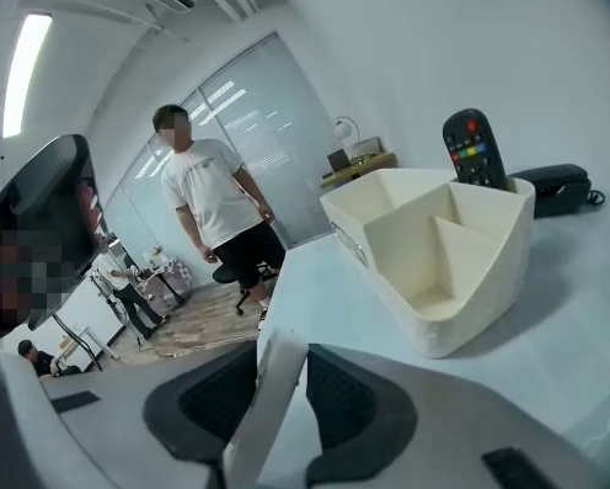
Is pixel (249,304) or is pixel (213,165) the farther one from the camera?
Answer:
Pixel (249,304)
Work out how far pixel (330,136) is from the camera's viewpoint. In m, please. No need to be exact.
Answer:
Roughly 1.80m
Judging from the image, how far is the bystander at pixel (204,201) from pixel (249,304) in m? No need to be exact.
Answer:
Roughly 1.21m
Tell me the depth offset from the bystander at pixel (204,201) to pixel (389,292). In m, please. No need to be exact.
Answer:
Roughly -0.82m
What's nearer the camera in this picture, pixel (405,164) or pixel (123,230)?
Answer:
Pixel (405,164)
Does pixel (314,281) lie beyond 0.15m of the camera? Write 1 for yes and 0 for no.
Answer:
1
